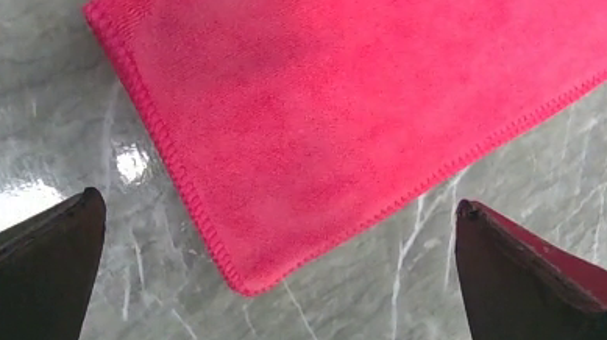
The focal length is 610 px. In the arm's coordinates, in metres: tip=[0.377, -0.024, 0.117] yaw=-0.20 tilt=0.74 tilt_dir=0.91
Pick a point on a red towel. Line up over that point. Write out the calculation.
Red towel: at (323, 56)
Going straight down, the gripper lands at: (195, 128)
Error right in the image: about 0.054 m
Error up in the image: about 0.026 m
Image right, in the arm's axes = (cos(yaw), sin(yaw)) = (cos(-0.20), sin(-0.20)) = (0.980, -0.199)
Image up, in the arm's axes = (-sin(yaw), cos(yaw)) = (0.199, 0.980)
Move = error right * image right + error up * image up = 0.054 * (0.980, -0.199) + 0.026 * (0.199, 0.980) = (0.058, 0.015) m
Goal = tip + move = (0.377, -0.024) + (0.058, 0.015) = (0.435, -0.009) m
Length of the move = sqrt(0.058^2 + 0.015^2) = 0.060 m
Already lined up (within 0.02 m)? 0.060 >= 0.02, so no
